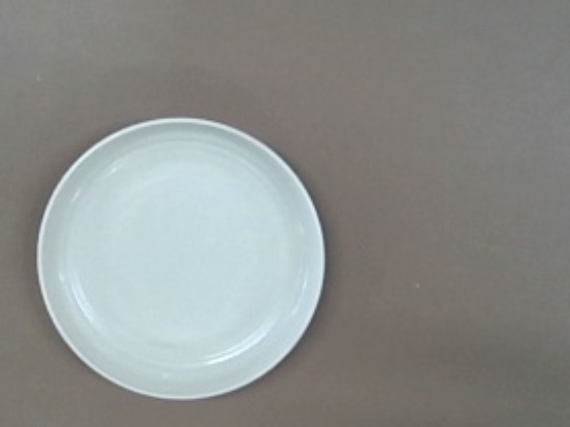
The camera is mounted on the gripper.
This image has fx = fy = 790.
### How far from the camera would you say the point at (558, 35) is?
Around 565 millimeters

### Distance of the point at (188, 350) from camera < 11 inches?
No

